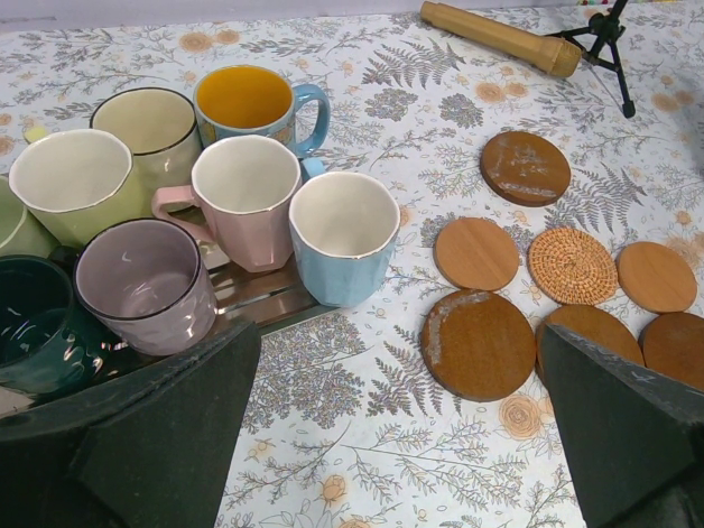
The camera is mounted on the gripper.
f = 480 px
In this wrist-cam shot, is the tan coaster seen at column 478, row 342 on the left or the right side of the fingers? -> Right
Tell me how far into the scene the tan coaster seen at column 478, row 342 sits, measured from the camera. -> 45.1 cm
